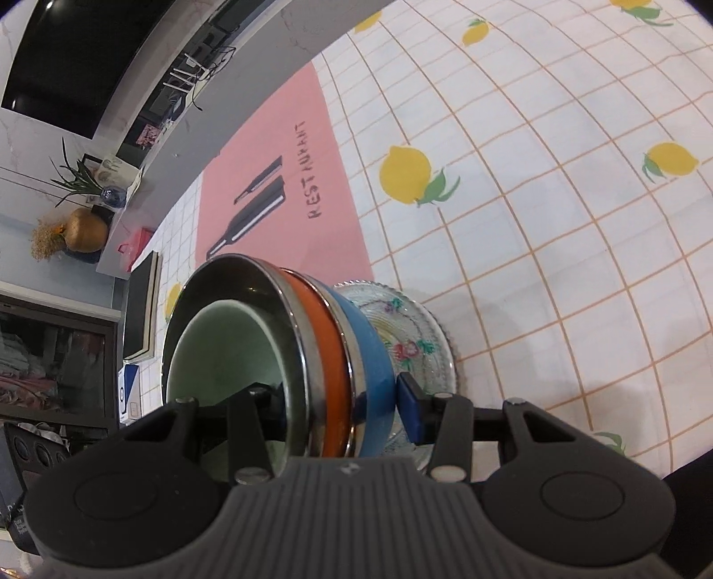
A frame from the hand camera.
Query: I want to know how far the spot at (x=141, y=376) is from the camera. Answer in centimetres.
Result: 58.3 centimetres
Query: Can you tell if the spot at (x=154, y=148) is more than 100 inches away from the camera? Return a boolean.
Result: false
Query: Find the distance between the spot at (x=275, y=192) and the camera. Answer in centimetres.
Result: 38.8 centimetres
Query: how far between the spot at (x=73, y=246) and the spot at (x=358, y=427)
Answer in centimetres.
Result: 254.0 centimetres
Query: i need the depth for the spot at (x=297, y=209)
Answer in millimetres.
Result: 352 millimetres
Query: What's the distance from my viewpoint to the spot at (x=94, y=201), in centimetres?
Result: 171.3 centimetres
